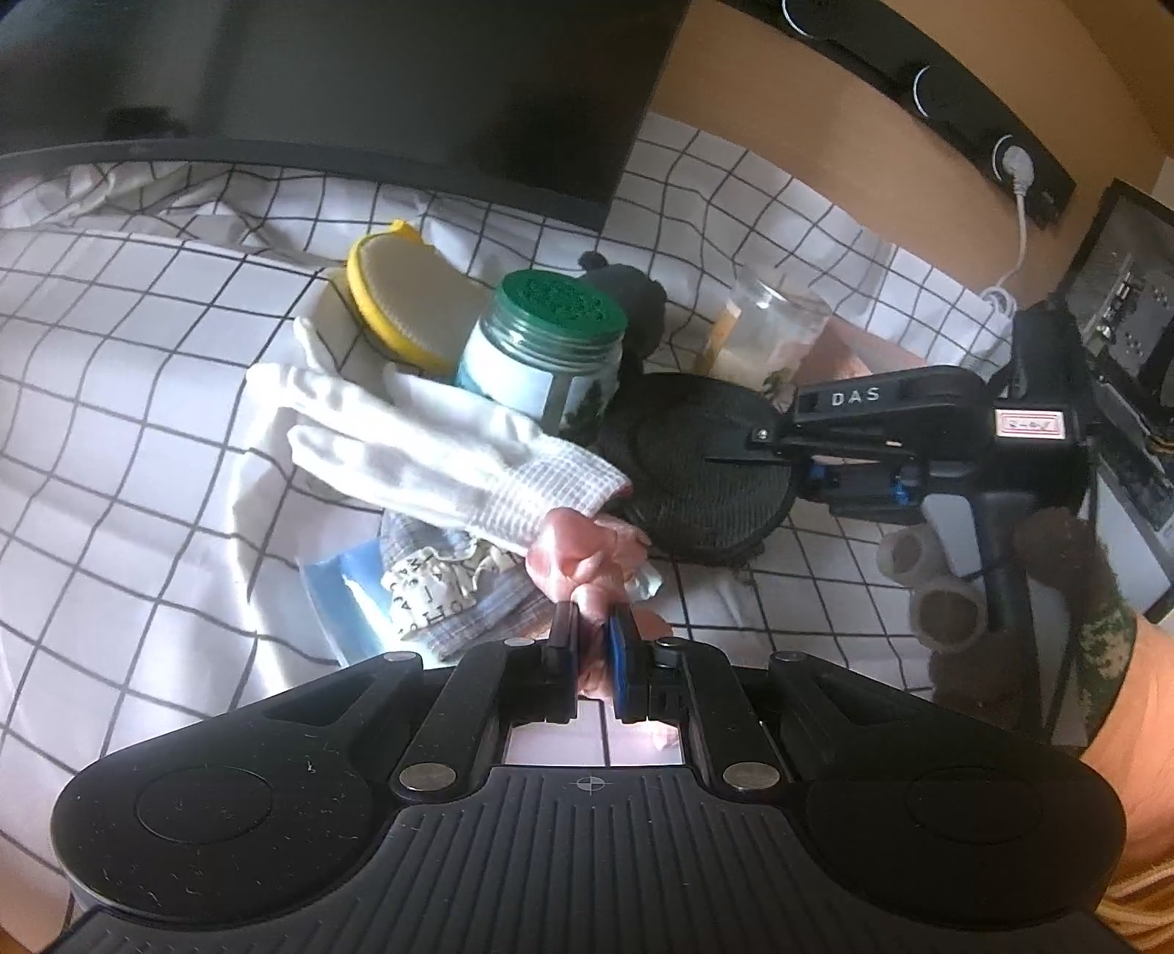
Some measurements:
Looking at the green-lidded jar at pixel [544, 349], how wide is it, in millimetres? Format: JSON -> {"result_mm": 72}
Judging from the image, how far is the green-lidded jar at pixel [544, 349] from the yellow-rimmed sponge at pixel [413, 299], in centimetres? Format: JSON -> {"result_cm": 10.7}
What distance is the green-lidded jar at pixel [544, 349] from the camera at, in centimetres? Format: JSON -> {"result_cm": 24.0}
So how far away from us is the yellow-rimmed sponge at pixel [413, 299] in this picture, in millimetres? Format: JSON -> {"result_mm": 293}
